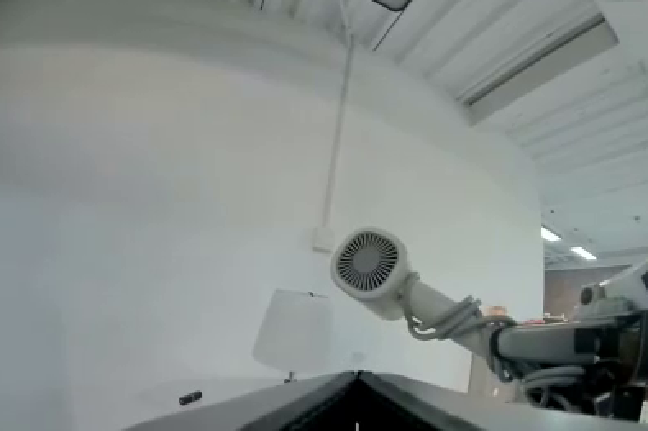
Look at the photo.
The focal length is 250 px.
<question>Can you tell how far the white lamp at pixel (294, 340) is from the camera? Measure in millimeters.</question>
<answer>It's about 522 millimeters away.</answer>
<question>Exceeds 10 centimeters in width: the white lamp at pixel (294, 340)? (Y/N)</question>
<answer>Y.</answer>
